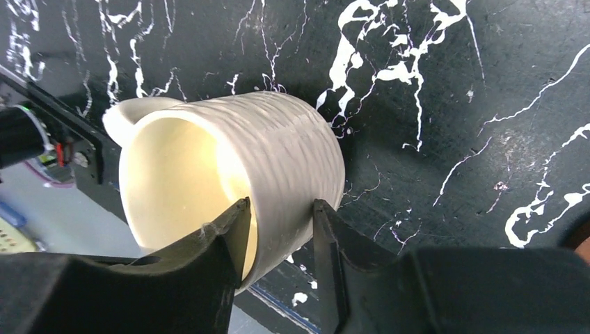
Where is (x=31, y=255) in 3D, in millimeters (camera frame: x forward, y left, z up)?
(34, 30, -10)

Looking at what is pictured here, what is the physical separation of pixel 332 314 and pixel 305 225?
74 mm

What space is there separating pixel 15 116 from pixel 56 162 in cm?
7.9

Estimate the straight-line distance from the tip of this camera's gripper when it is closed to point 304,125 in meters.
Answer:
0.04

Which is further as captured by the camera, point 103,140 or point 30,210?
point 30,210

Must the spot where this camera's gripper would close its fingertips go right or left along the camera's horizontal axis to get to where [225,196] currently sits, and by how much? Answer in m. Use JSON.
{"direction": "left", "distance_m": 0.040}

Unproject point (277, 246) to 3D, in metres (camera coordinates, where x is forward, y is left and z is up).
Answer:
(0.135, 0.008, -0.034)

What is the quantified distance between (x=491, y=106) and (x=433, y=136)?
32 millimetres

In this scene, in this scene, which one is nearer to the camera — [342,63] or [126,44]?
[342,63]

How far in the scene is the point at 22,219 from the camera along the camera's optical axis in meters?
0.59

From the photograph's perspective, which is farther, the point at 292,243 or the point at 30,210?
the point at 30,210

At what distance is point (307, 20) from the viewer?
17.6 centimetres

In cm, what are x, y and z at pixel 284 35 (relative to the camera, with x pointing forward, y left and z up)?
(18.6, 0.7, 8.3)

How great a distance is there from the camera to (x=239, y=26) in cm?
19.7

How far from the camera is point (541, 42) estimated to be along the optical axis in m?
0.13

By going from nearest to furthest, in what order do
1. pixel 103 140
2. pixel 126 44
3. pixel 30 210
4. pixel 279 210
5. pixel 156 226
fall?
pixel 279 210
pixel 156 226
pixel 126 44
pixel 103 140
pixel 30 210

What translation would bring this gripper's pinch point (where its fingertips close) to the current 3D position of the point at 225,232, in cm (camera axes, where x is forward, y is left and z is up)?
(-5.2, 1.5, -0.2)

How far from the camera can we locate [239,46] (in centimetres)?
20.3

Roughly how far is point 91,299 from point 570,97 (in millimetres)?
189

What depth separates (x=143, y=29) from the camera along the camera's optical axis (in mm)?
234

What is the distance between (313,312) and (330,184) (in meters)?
0.20

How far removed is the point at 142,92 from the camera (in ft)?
0.88

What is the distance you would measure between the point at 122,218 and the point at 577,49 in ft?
1.49

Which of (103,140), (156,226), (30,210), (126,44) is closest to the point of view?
(156,226)

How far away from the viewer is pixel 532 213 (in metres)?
0.17

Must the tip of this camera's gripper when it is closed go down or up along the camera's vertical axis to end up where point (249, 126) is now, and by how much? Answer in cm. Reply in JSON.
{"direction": "up", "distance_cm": 3.7}

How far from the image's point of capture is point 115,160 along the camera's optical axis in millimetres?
339
